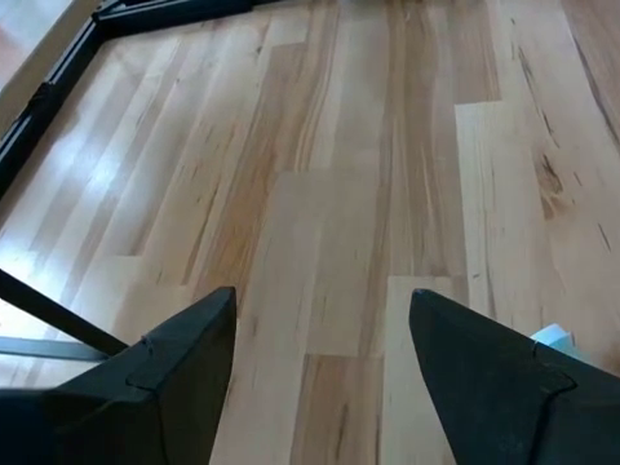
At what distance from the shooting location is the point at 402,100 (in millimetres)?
328

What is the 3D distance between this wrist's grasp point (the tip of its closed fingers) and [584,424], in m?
0.063

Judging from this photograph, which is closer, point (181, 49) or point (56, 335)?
point (56, 335)

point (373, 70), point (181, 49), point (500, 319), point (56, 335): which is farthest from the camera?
point (181, 49)

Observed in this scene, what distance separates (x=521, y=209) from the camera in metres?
0.251

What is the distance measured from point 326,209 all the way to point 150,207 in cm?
14.4

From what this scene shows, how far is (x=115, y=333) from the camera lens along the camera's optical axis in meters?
0.266

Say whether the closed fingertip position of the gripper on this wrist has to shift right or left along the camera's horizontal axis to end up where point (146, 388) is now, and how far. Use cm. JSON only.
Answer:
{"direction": "left", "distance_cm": 2.8}

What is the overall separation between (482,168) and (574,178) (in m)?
0.051

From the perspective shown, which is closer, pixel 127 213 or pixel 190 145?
pixel 127 213

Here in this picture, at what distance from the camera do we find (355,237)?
26.7 cm

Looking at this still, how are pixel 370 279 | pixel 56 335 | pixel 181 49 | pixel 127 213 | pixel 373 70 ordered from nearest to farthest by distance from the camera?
pixel 370 279 → pixel 56 335 → pixel 127 213 → pixel 373 70 → pixel 181 49

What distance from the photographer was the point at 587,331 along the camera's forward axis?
0.206m

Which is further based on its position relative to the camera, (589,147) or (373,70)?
(373,70)

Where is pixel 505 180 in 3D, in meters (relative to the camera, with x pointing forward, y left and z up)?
(0.265, -0.122, 0.033)

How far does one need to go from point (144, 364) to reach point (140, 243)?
26.5cm

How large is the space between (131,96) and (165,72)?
4.5 cm

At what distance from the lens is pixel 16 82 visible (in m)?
0.188

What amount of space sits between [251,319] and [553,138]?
224 mm

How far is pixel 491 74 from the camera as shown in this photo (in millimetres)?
322

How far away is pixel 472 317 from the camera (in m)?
0.089

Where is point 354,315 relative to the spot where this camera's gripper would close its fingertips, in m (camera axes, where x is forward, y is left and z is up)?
(0.127, -0.019, -0.027)

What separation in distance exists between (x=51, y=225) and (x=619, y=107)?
1.412 ft

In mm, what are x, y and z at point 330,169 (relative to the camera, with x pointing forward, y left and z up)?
(304, -14, 45)

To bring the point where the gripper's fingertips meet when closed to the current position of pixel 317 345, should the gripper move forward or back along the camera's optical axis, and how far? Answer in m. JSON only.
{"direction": "forward", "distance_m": 0.123}

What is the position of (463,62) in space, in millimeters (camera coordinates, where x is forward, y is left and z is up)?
(337, -121, 135)

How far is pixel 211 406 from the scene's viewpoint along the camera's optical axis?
0.265 ft
